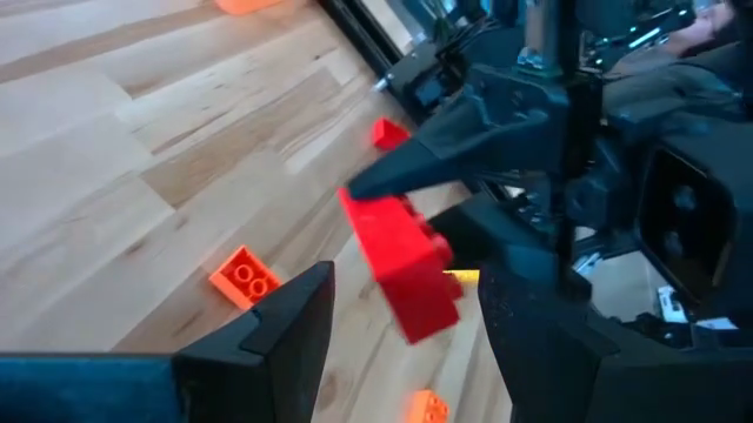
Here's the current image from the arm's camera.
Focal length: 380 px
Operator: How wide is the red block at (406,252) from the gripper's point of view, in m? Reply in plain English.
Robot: To fit around the red block at (406,252), the fingers should spread 0.023 m.
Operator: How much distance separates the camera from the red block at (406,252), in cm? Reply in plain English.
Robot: From the lens, the red block at (406,252) is about 11.3 cm away.
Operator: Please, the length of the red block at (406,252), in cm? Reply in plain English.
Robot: The longest measurement of the red block at (406,252) is around 4.9 cm.
